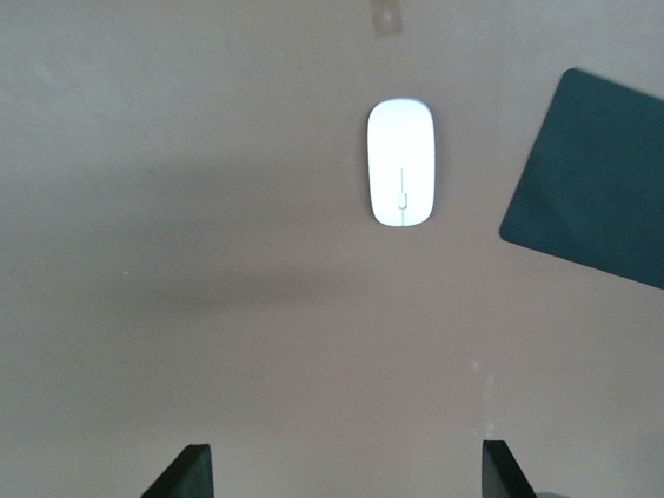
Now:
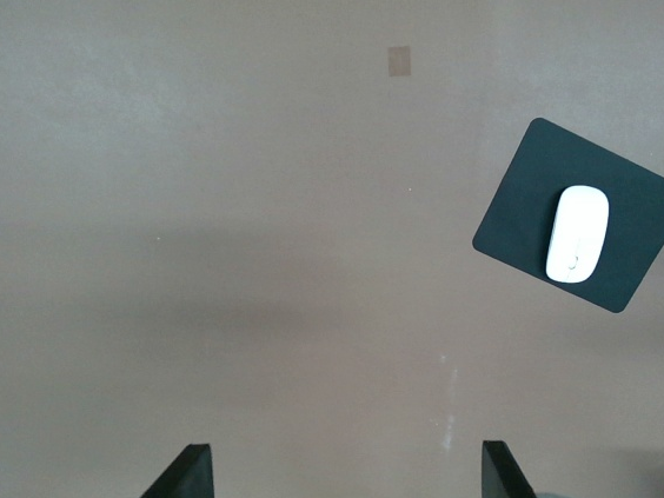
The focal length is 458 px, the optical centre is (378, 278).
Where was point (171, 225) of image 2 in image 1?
[140, 253]
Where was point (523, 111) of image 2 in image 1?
[551, 62]
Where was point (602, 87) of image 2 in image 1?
[652, 17]
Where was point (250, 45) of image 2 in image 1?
[193, 19]
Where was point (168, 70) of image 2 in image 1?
[97, 65]
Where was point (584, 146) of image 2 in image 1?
[630, 98]
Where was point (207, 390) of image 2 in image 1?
[216, 424]
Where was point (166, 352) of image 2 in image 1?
[163, 391]
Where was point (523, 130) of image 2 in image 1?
[553, 86]
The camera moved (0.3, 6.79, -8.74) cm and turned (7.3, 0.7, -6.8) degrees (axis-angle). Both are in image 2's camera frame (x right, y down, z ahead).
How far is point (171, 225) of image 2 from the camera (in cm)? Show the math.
Same point in image 1: (140, 253)
Lens distortion: small
Corrected for the turn = (140, 253) rotated by (-7.3, -0.7, 6.8) degrees = (135, 283)
Disparity in y = 283 - 225 = 58 px
Pixels from centre = 283 - 278 = 5 px
Depth = (focal length * move down - pixels from centre * move ahead) / disparity = (458 * 6.79 - 5 * (-8.74)) / 58 = (3109.82 - (-43.7)) / 58 = 3153.52 / 58 = 54.4 cm
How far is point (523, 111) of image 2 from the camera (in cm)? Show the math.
Same point in image 1: (551, 62)
Lens distortion: small
Corrected for the turn = (551, 62) rotated by (-7.3, -0.7, 6.8) degrees = (557, 150)
Disparity in y = 150 - 111 = 39 px
Pixels from centre = 150 - 278 = -128 px
Depth = (focal length * move down - pixels from centre * move ahead) / disparity = (458 * 6.79 - (-128) * (-8.74)) / 39 = (3109.82 - 1118.72) / 39 = 1991.1 / 39 = 51.1 cm
